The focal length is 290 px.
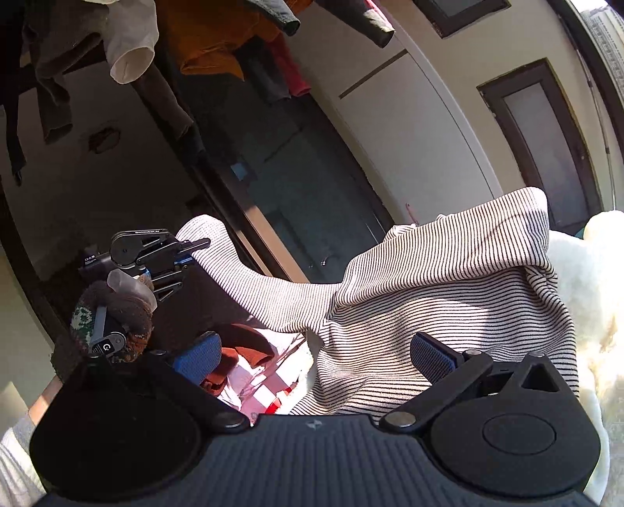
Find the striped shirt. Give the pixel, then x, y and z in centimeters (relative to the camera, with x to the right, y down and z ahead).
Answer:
(449,281), at (13.2, 1.6, 26.3)

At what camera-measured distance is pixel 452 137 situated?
1.28 meters

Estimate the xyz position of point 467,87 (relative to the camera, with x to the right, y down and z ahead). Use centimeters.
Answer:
(75.7, -88.0, 110.0)

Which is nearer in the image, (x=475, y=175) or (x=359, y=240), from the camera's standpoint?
(x=475, y=175)

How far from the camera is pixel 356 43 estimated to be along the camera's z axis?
1229mm

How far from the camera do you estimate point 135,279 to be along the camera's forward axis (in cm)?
24.4

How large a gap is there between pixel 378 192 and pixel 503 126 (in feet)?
2.80

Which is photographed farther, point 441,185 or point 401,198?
point 401,198

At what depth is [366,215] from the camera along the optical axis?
1718 mm

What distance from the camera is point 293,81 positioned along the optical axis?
0.96 meters

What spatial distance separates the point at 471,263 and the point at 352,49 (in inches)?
61.18

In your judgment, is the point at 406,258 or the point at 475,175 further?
the point at 475,175

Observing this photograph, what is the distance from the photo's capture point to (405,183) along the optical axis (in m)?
1.58

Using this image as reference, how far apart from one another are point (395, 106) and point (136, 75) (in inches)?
50.67

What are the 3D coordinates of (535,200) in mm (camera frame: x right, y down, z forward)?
(237, -69, 240)

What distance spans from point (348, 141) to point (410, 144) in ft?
1.24

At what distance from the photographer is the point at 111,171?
211.2 cm

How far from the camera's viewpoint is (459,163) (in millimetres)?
1339
